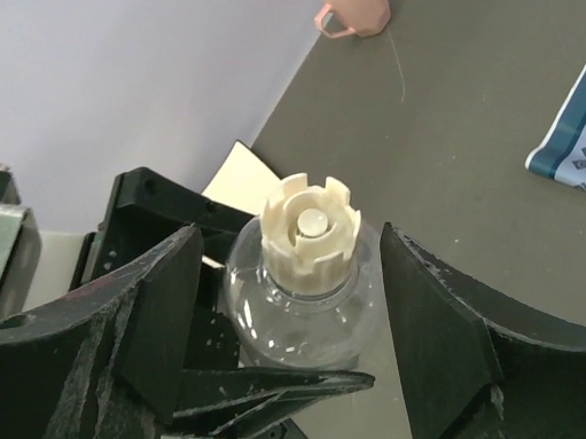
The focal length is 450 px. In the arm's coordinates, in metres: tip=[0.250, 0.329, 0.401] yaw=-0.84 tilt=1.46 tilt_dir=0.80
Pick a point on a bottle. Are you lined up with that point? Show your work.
Bottle: at (304, 288)
Spot straight below the gripper: (291, 235)
Offset right in the image ≈ -0.004 m
Offset up in the image ≈ -0.014 m
Image right, in the arm's axes = (cos(yaw), sin(yaw)) = (cos(-0.84), sin(-0.84)) = (0.667, -0.745)
Image up, in the arm's axes = (-sin(yaw), cos(yaw)) = (0.745, 0.667)
Move = offset right × image right + offset up × image up = -0.004 × (0.667, -0.745) + (-0.014) × (0.745, 0.667) = (-0.013, -0.006) m
Target = tip + move = (0.250, 0.329) + (-0.013, -0.006) = (0.237, 0.323) m
Length of the move = √((-0.013)² + (-0.006)²) = 0.014 m
Lined up (within 0.02 m)? 0.014 < 0.02, so yes
